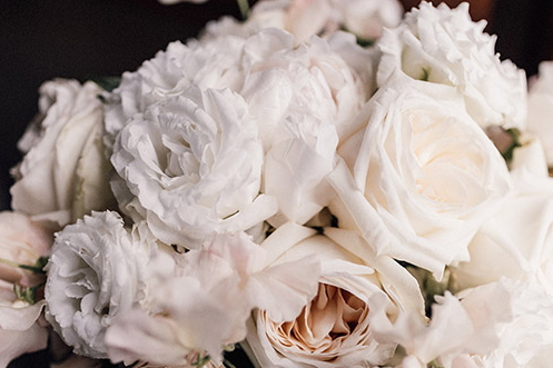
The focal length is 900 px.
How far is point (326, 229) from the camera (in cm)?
37.3
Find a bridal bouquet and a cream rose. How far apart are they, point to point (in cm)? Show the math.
Bridal bouquet: at (321, 290), depth ≈ 36.6 cm
Cream rose: at (418, 179), depth ≈ 35.7 cm
Offset across the image ≈ 5.9 cm
Depth offset = 36.6 − 35.7 = 0.9 cm
Distance = √(offset across the image² + depth offset²) = √(5.9² + 0.9²) = 6.0 cm
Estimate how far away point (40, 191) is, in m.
0.414
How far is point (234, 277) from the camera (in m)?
0.325
